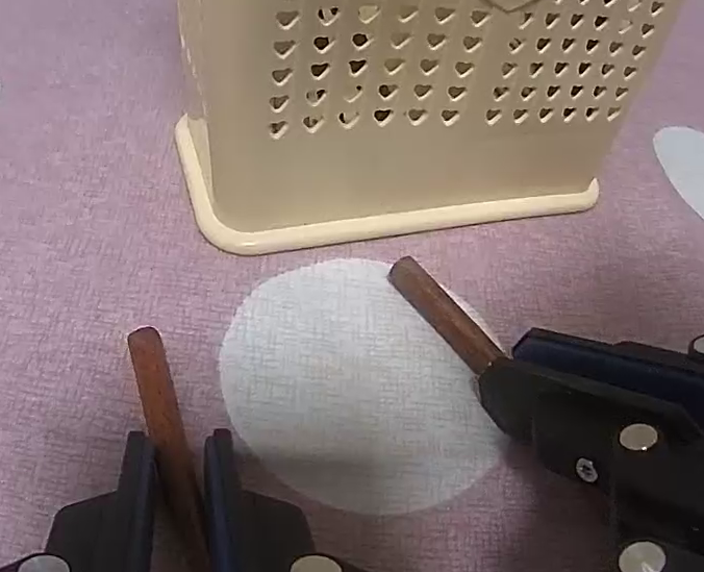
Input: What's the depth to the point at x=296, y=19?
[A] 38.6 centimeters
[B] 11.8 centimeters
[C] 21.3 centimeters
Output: B
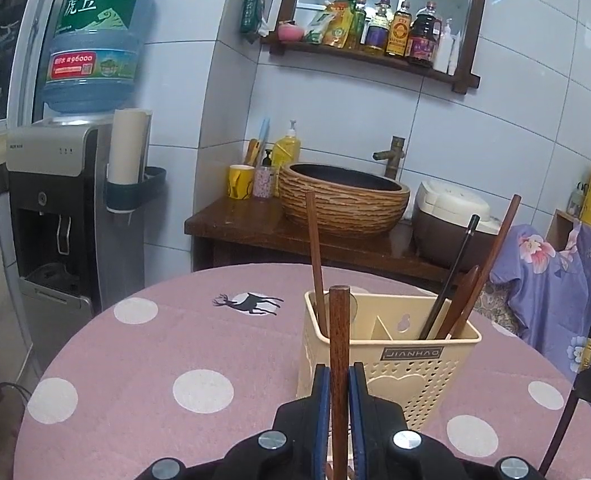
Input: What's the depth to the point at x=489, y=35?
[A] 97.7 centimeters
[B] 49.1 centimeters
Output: A
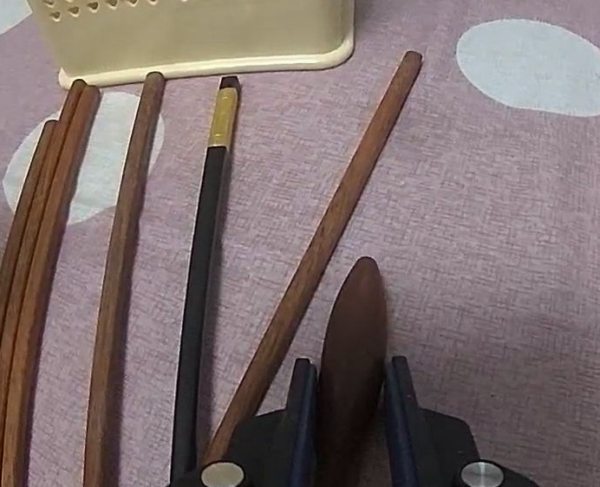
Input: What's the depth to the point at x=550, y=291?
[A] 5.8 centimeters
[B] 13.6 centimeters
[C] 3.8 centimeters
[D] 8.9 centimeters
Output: B
